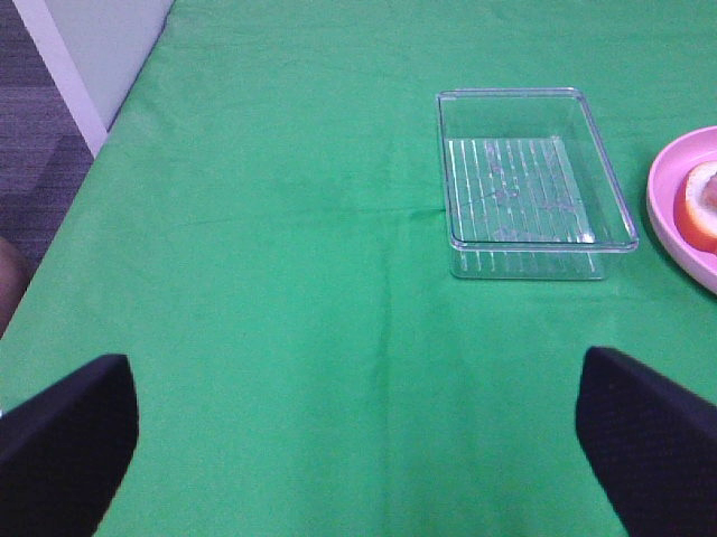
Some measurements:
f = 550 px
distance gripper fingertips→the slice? About 44.0 centimetres.
